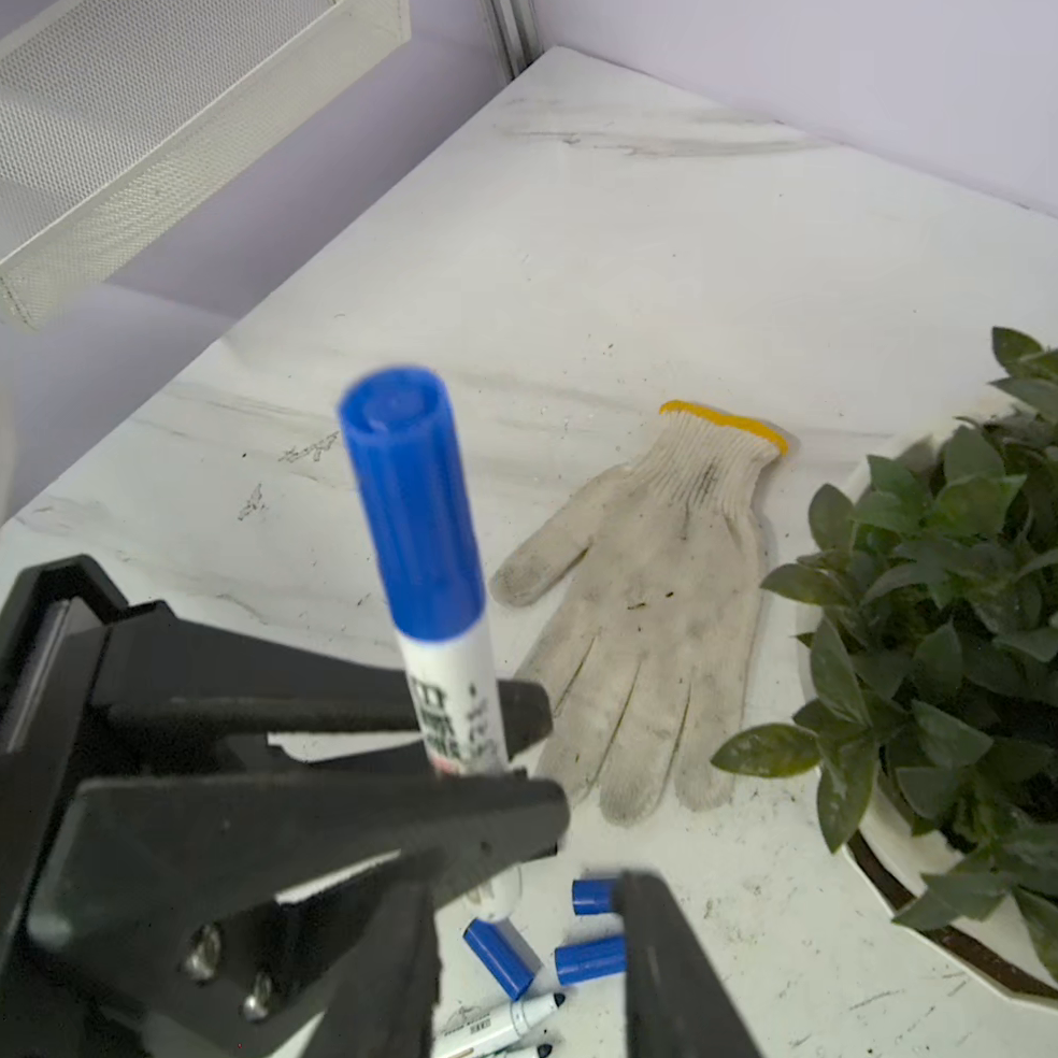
Query: Which object, the blue pen cap @ (397, 427) or the white work glove, has more distance to the camera? Answer in JSON.
Result: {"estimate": "white work glove"}
Query: What is the real-world size of the blue pen cap @ (397, 427) at its longest in m? Answer in JSON.
Result: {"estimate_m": 0.035}
Query: The blue pen cap @ (397, 427) width in m? Answer in JSON.
Result: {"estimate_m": 0.012}
